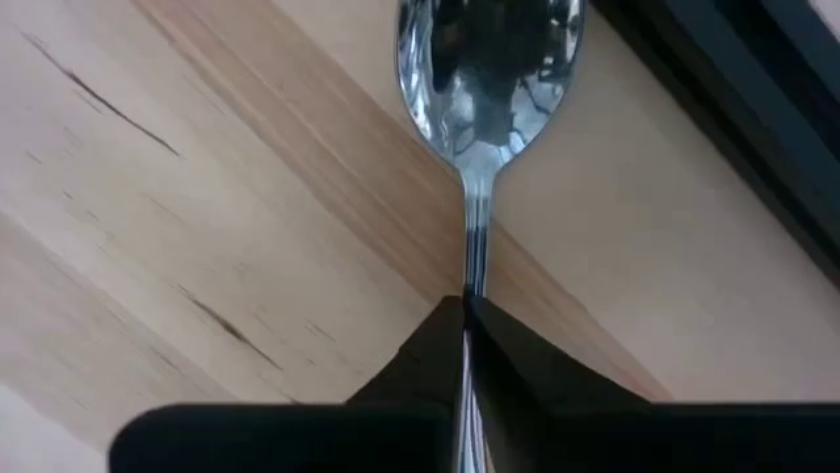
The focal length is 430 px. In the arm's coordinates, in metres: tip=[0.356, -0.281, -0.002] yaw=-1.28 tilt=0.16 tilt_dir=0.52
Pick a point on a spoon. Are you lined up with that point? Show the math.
Spoon: pixel (488, 91)
Going straight down, the gripper lands at: (461, 308)
Offset right in the picture ≈ 0.003 m
Offset up in the picture ≈ 0.052 m
Picture right, in the arm's axes = (cos(yaw), sin(yaw)) = (cos(-1.28), sin(-1.28)) = (0.287, -0.958)
Picture up, in the arm's axes = (-sin(yaw), cos(yaw)) = (0.958, 0.287)
Move = offset right × picture right + offset up × picture up = 0.003 × (0.287, -0.958) + 0.052 × (0.958, 0.287) = (0.051, 0.012) m
New position = tip + move = (0.356, -0.281) + (0.051, 0.012) = (0.407, -0.269) m
Length of the move = √(0.051² + 0.012²) = 0.052 m
Lined up (within 0.02 m)? 0.052 ≥ 0.02, so no
